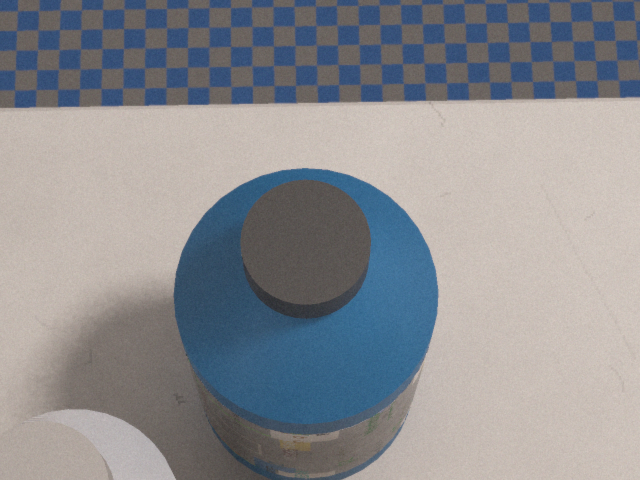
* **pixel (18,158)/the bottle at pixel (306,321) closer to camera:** the bottle at pixel (306,321)
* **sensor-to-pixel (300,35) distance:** 145cm
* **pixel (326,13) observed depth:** 146cm
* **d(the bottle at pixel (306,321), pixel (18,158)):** 18cm
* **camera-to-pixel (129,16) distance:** 146cm
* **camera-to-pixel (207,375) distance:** 41cm
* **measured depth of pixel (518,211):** 53cm
